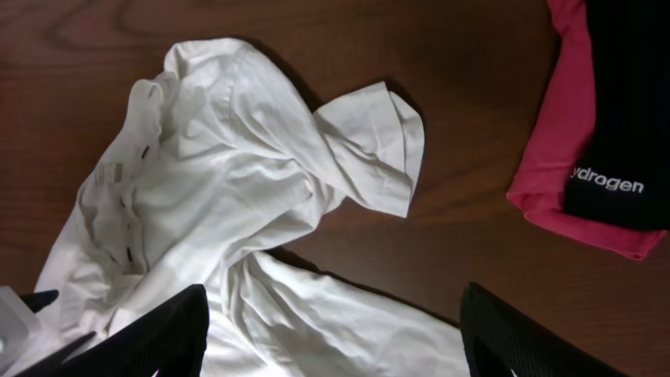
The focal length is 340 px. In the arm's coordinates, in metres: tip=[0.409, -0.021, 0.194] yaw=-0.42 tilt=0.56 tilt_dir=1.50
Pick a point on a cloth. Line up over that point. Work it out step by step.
Cloth: pixel (226, 168)
Where the gripper would land: (382, 249)
Gap right in the picture ≈ -0.148 m
Gap up in the picture ≈ 0.075 m
Picture right, in the arm's axes = (cos(yaw), sin(yaw)) = (cos(-0.42), sin(-0.42)) = (0.913, -0.408)
Picture up, in the arm's axes = (-sin(yaw), cos(yaw)) = (0.408, 0.913)
Move = gap right * picture right + gap up * picture up = -0.148 * (0.913, -0.408) + 0.075 * (0.408, 0.913) = (-0.105, 0.129) m
Target = tip + move = (0.409, -0.021) + (-0.105, 0.129) = (0.304, 0.108) m
Length of the move = sqrt((-0.105)^2 + 0.129^2) = 0.166 m
Lined up before the move (within 0.02 m)? 0.166 >= 0.02, so no
